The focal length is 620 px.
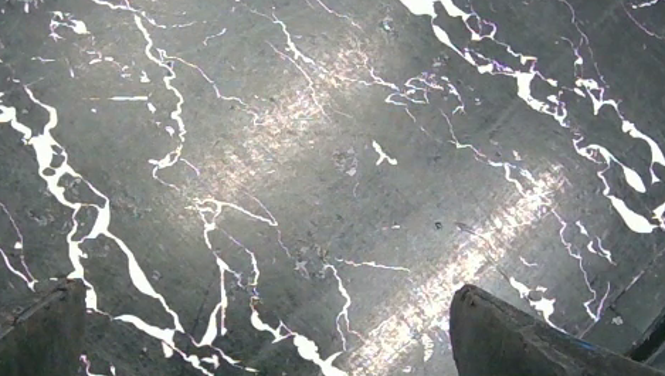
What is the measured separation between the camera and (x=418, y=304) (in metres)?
0.300

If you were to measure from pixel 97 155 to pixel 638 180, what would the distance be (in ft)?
0.886

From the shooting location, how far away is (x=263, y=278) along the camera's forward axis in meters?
0.293

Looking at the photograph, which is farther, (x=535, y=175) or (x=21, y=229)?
(x=535, y=175)

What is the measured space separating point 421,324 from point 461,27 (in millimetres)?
150

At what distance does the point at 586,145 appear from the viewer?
1.055 ft

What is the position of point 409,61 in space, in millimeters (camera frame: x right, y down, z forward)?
(38, -63, 317)

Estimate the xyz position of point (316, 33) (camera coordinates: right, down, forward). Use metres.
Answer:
(-0.009, -0.077, 0.313)

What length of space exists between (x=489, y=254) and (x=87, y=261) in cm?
19.6

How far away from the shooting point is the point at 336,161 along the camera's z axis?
30.5 centimetres

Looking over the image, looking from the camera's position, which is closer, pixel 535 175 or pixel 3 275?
pixel 3 275

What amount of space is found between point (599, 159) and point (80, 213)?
0.849ft

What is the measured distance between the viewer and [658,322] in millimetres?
316

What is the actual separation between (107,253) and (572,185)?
232 millimetres

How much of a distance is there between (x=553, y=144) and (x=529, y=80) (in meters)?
0.034

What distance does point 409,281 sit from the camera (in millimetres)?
301

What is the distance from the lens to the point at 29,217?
284 millimetres

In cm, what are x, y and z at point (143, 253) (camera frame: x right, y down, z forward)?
(-9.1, 3.1, 28.8)

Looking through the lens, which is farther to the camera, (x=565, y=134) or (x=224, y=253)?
(x=565, y=134)

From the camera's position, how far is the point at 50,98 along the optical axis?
293 millimetres

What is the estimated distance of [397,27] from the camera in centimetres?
31.9
